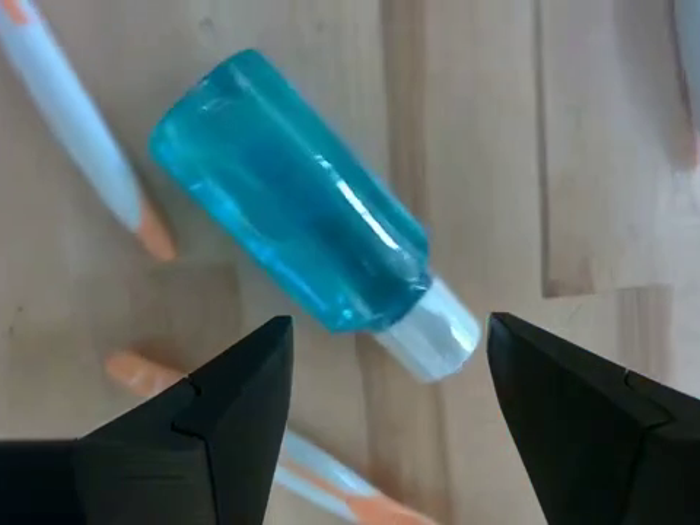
In a horizontally flipped copy of this photo, which side would the small blue toothpaste tube at x=301, y=219 be on compared with the white cap at x=433, y=334, right or left?
=> Right.
If the photo is revealed on screen with a downward wipe, which of the white cap at x=433, y=334 or the small blue toothpaste tube at x=301, y=219 shows up first?
=> The small blue toothpaste tube.
If you swept your eyes down from the top edge of the picture, which of the small blue toothpaste tube at x=301, y=219 or the white cap at x=433, y=334 would you come to first?
=> The small blue toothpaste tube.
